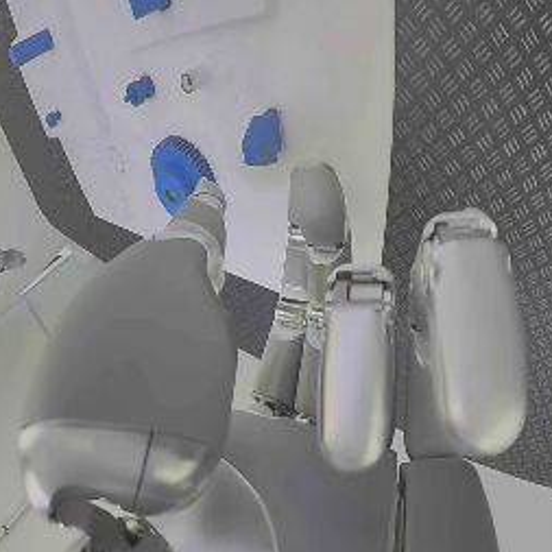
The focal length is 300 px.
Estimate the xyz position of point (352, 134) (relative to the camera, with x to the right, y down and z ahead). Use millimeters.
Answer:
(36, -52, 128)

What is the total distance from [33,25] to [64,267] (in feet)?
5.780

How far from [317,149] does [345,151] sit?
1.5cm

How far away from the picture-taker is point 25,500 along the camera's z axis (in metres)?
0.746

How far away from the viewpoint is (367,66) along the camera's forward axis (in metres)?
0.106

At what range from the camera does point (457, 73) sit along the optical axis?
93 millimetres

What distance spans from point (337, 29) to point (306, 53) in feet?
0.056

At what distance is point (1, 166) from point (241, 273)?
1600 mm

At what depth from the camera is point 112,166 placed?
10.16 inches

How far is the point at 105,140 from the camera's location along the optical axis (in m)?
0.235

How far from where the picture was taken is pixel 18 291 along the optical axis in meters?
1.314

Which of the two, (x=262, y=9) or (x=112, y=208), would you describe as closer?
(x=262, y=9)

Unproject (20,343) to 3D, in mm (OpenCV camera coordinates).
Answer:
(-1346, 322, 1179)

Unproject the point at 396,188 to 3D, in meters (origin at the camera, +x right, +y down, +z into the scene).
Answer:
(0.060, -0.033, 0.137)

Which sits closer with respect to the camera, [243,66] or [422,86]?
[422,86]

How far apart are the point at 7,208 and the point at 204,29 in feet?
5.581

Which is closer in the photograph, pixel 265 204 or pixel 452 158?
pixel 452 158

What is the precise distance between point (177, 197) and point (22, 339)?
65.53 inches

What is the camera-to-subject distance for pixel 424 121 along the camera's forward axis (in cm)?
11.1

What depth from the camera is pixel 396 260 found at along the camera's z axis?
0.161 metres

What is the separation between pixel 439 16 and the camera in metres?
0.084

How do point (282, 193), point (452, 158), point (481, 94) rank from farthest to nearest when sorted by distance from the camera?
point (282, 193), point (452, 158), point (481, 94)

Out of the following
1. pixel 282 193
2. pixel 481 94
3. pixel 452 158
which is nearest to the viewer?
pixel 481 94
